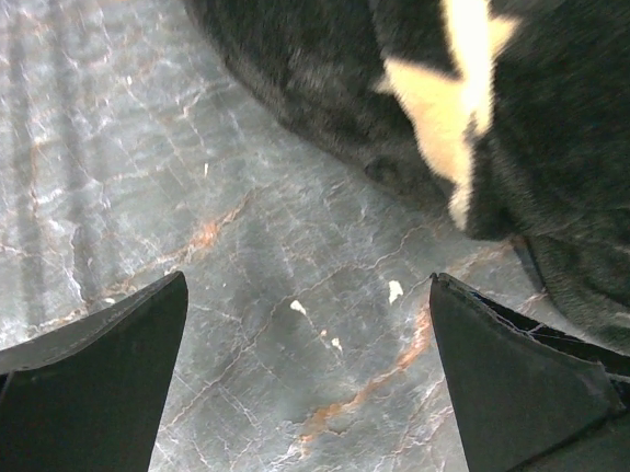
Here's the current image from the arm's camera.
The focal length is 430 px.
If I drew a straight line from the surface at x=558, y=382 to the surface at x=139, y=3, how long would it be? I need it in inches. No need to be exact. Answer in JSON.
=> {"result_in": 11}
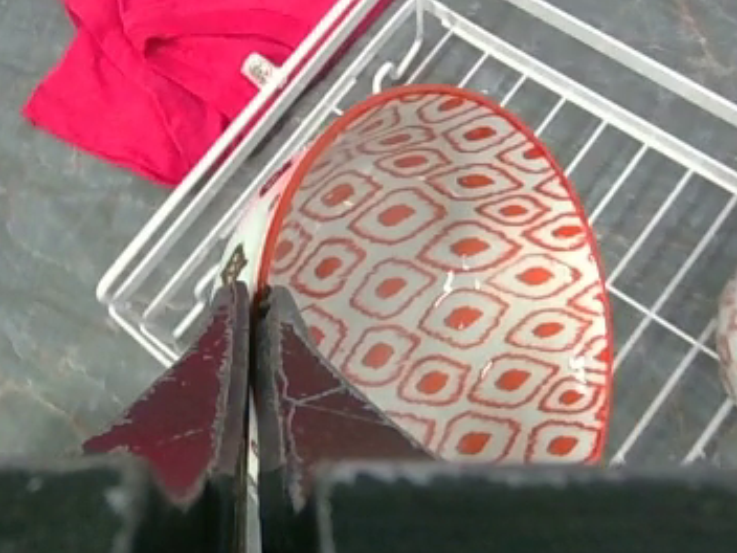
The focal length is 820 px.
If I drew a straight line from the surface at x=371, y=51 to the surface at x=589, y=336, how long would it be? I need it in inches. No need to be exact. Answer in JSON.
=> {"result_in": 14}
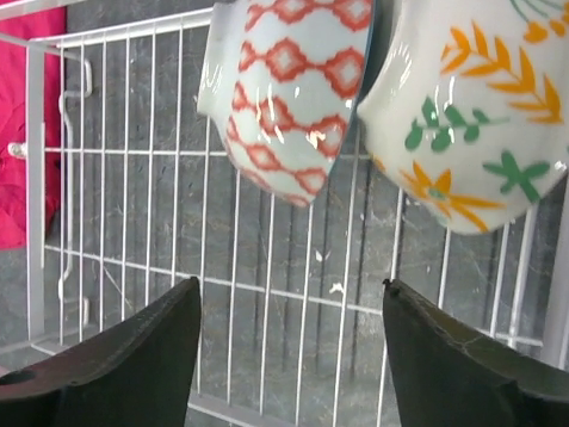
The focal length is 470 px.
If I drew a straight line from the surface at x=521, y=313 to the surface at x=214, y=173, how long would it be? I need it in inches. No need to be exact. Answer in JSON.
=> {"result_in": 9}
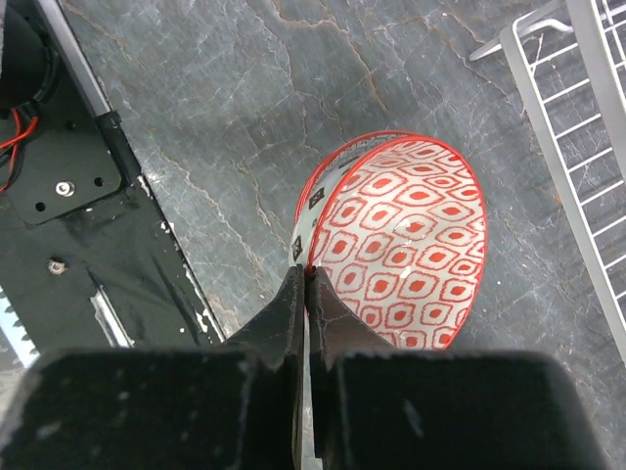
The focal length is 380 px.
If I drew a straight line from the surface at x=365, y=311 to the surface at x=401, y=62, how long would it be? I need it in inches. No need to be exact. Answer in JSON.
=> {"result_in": 8}
